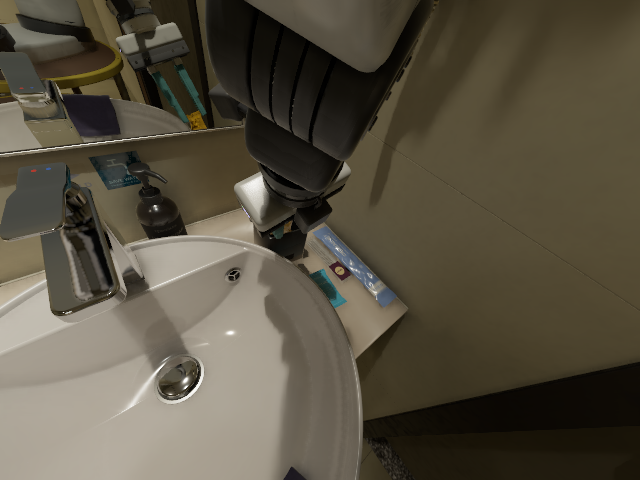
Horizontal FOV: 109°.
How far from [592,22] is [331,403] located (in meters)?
0.471

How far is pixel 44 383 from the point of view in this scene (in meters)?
0.300

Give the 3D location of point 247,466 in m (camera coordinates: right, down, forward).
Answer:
(-0.096, 0.301, 0.306)

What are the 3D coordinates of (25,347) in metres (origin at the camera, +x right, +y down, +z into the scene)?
(-0.344, 0.126, 0.269)

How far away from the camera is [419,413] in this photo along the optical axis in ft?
1.898

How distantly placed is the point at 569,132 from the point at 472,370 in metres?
0.389

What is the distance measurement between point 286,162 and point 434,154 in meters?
0.263

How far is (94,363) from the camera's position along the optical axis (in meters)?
0.330

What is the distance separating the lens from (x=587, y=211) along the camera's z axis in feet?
0.759

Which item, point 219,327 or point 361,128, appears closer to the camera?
point 361,128

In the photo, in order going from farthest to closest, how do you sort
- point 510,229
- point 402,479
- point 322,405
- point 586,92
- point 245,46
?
point 402,479
point 322,405
point 510,229
point 586,92
point 245,46

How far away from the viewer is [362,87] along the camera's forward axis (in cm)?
8.1

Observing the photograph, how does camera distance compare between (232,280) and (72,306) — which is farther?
(232,280)

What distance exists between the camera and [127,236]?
0.443 meters

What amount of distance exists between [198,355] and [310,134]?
44.1 centimetres

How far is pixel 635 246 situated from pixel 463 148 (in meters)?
0.184

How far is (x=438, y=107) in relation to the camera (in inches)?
11.76

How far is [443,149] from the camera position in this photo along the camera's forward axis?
0.313 metres

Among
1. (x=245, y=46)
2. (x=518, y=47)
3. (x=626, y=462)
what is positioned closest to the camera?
(x=245, y=46)

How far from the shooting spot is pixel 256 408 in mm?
356

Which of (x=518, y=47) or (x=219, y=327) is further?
(x=219, y=327)

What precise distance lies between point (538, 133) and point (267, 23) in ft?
0.962

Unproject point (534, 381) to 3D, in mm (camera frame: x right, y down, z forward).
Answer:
(312, 206, 335)
